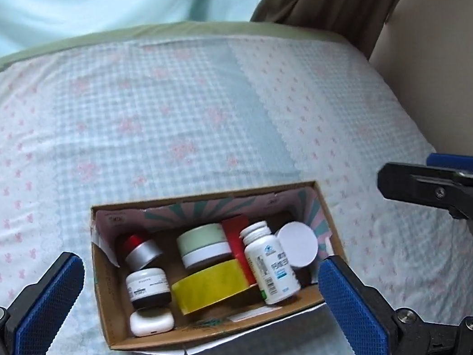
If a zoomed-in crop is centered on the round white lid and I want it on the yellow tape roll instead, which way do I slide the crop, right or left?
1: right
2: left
2
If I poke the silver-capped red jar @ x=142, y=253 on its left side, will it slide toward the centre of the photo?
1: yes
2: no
1
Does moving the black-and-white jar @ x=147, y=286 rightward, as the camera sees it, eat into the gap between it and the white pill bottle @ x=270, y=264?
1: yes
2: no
1
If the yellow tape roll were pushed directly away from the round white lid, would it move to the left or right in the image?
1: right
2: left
2
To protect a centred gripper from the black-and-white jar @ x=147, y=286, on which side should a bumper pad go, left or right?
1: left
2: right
1
